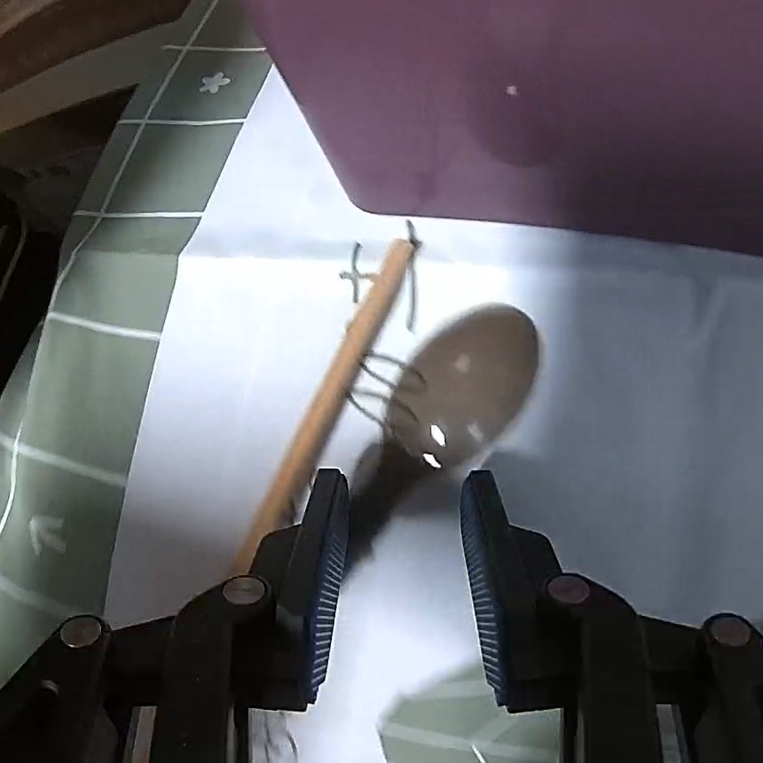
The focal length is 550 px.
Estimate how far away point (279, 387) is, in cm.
15.0
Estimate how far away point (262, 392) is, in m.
0.151
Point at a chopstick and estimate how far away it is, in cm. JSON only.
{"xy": [318, 417], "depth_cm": 14.3}
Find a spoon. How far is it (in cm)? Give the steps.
Location: (467, 381)
Endpoints: (391, 394), (461, 465)
Span in the image = √((461 - 391)² + (465 - 394)²) = 100 px
True span ≈ 2.6 cm
Distance from the camera = focal length · true span / span in the image = 550 · 2.6 / 100 = 14.3 cm
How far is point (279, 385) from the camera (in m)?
0.151
